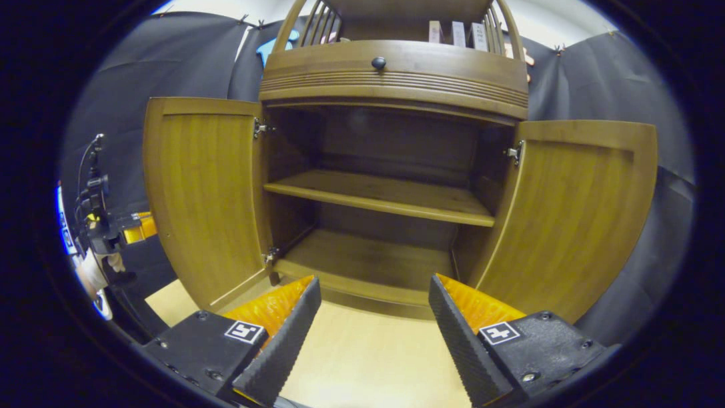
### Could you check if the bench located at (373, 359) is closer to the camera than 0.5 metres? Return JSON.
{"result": true}

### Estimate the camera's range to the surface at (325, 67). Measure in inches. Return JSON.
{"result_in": 12.1}

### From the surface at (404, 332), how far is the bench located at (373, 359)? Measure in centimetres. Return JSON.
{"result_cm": 11.2}

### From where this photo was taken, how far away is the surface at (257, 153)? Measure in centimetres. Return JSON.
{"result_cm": 39.3}

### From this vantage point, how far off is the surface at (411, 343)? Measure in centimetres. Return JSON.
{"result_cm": 37.8}

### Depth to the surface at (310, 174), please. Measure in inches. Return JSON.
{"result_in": 22.9}

